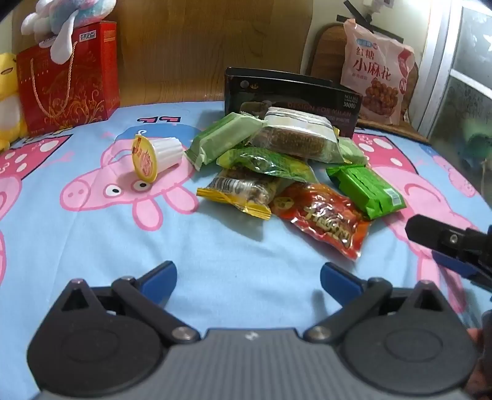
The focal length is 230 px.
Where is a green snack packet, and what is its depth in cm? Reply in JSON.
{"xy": [265, 161], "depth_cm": 20.0}
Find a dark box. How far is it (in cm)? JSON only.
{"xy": [251, 89], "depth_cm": 26.2}
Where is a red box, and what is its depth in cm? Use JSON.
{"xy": [93, 99], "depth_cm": 30.2}
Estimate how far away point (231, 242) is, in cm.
16.8
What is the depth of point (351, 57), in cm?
37.4
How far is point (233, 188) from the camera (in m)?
0.183
